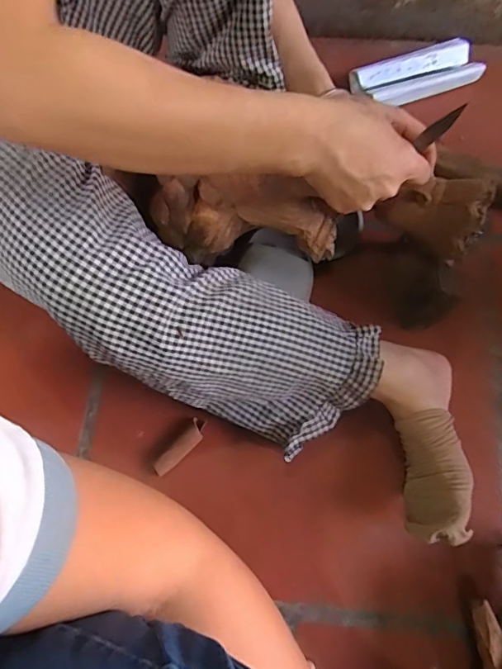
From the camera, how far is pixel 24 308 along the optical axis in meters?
0.614

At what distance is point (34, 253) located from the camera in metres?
0.408

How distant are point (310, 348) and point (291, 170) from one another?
199mm

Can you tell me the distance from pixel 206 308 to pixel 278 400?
0.149m

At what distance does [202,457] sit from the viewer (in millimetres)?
559

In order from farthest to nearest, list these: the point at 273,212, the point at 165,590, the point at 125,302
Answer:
1. the point at 273,212
2. the point at 125,302
3. the point at 165,590

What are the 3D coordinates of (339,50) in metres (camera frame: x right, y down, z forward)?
(0.161, -0.516, 0.847)

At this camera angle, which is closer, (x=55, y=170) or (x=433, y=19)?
(x=55, y=170)

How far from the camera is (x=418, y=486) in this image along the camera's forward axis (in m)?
0.512

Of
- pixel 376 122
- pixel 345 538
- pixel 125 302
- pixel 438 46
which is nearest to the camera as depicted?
pixel 376 122

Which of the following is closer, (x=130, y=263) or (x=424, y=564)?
(x=130, y=263)

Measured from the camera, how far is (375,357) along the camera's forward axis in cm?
51.0

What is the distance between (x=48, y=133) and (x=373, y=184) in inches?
9.36

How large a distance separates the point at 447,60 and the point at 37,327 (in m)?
0.764

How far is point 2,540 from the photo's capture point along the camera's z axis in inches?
6.63

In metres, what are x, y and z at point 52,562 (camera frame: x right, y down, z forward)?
(-0.080, 0.092, 0.189)

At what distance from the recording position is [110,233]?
425 mm

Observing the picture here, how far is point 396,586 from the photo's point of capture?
20.44 inches

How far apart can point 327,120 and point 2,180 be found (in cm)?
30.4

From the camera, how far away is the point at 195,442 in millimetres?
554

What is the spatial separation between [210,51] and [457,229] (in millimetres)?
331

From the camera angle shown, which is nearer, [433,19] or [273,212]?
[273,212]

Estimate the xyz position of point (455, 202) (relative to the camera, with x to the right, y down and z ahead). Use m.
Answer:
(0.198, -0.127, 0.451)
